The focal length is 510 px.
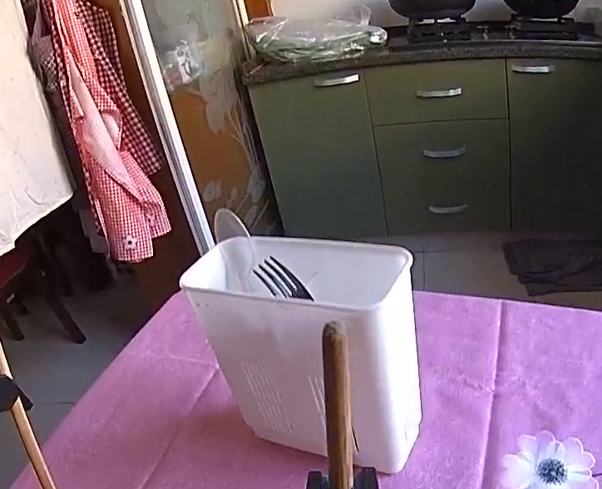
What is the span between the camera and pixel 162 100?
48.39 inches

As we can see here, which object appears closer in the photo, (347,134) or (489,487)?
(489,487)

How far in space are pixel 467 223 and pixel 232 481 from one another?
167.8 centimetres

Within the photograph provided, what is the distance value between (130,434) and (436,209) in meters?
1.607

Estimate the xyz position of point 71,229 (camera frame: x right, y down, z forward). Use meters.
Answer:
(-1.087, -0.114, 2.281)

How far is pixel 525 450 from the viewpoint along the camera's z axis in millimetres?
330

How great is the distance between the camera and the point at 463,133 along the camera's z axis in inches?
66.62

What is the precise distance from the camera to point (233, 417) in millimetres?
432

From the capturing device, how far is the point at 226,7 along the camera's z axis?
171.3 centimetres

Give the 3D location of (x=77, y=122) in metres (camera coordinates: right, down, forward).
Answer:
(-0.552, -0.329, 1.183)

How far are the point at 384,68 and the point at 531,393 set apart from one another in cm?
145.4

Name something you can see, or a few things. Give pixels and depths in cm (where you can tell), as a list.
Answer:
- holder [313,350]
- tilted chopstick [30,433]: 22.4 cm

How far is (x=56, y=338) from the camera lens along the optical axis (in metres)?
2.053

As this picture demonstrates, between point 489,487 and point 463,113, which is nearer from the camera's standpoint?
point 489,487

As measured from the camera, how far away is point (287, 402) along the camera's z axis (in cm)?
34.7

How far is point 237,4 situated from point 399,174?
89.6cm

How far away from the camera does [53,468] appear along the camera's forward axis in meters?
0.419

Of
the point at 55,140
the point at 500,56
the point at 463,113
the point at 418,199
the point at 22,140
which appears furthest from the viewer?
the point at 418,199
